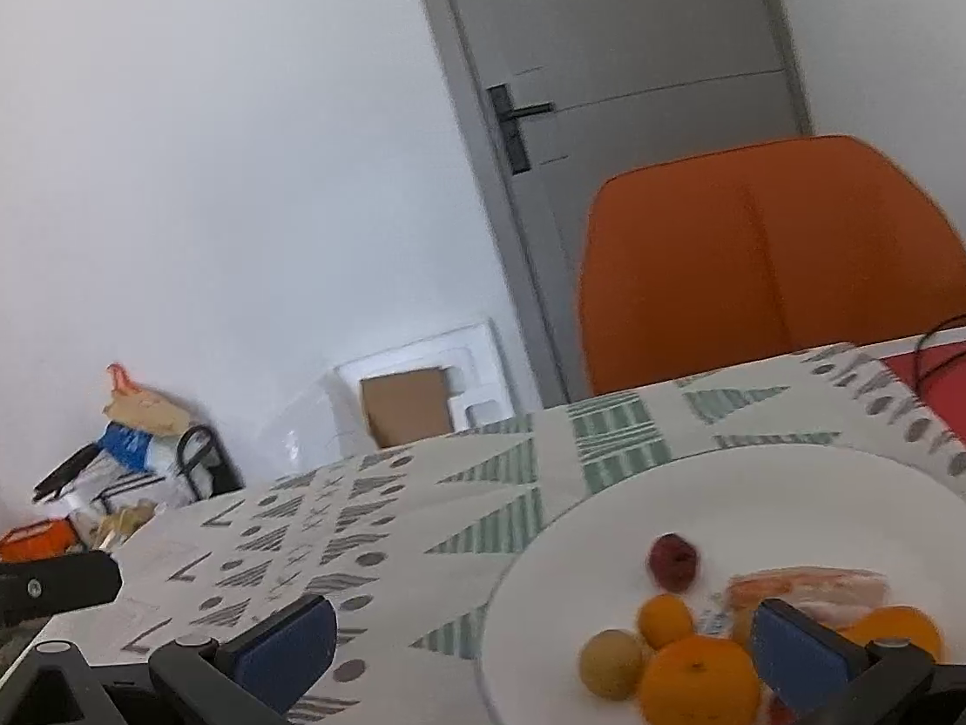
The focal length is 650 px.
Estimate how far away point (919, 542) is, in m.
0.233
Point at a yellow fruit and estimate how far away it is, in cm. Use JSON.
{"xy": [610, 659], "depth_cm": 23.1}
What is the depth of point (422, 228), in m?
1.585
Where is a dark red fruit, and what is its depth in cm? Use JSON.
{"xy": [673, 560], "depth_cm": 27.7}
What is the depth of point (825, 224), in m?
0.676
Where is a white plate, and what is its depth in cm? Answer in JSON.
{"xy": [784, 504], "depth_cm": 28.7}
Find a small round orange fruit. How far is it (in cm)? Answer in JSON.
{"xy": [697, 694], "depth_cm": 19.3}
